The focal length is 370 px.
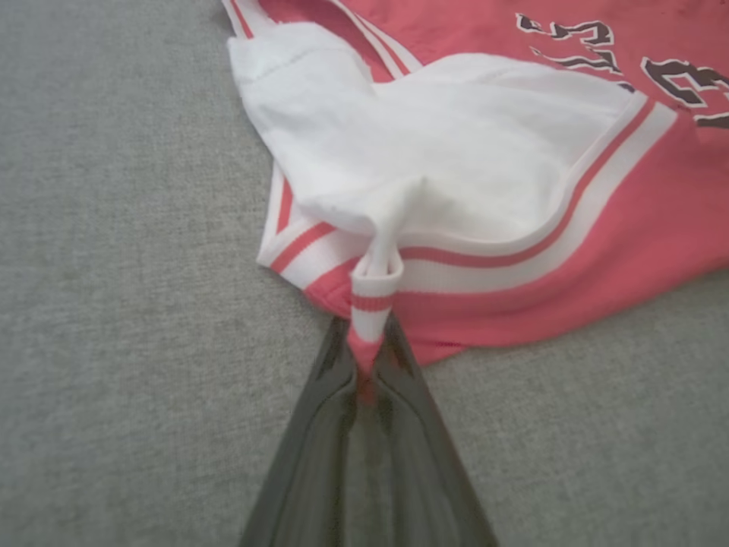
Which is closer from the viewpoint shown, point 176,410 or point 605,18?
point 176,410

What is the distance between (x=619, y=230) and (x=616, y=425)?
6.0 cm

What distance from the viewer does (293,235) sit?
10.2 centimetres

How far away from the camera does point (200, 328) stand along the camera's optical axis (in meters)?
0.092

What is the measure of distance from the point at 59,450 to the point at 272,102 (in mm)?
109

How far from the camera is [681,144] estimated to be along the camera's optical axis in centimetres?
13.2

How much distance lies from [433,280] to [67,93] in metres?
0.138

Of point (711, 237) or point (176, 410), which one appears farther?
point (711, 237)

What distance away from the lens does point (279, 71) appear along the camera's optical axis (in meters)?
0.122

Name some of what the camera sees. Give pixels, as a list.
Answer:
- red mesh jersey (636, 227)

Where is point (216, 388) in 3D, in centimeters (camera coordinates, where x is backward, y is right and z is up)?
(-8.6, -3.5, -2.7)

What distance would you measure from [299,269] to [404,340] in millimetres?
34

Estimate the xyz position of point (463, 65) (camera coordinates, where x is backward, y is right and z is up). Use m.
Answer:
(-0.141, 0.037, 0.078)

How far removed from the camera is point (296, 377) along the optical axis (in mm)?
91

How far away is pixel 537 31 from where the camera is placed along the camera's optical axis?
19.6cm

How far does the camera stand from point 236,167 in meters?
0.118

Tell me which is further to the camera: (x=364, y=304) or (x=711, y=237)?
(x=711, y=237)

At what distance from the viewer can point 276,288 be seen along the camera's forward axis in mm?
101
